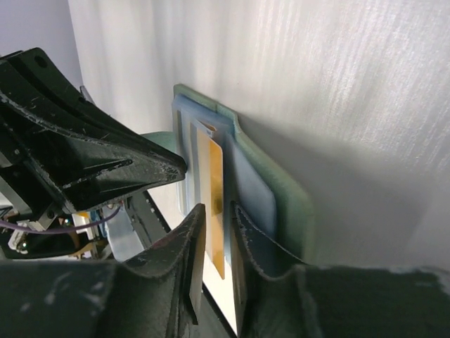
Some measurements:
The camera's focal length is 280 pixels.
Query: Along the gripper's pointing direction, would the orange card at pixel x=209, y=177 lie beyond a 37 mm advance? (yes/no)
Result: No
